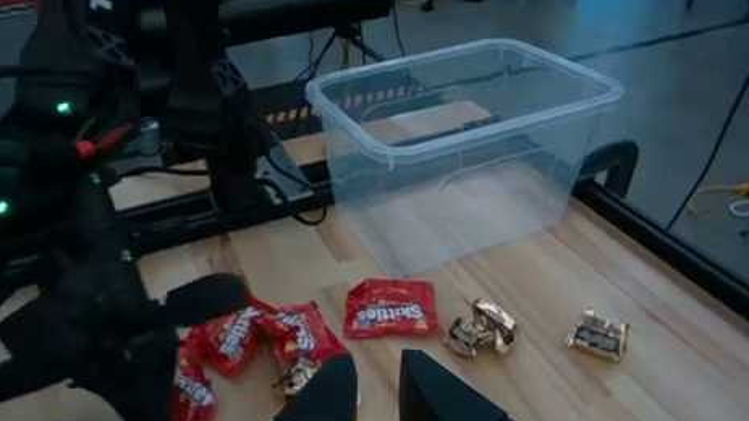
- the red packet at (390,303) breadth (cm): 7.9
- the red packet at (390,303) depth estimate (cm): 48.0
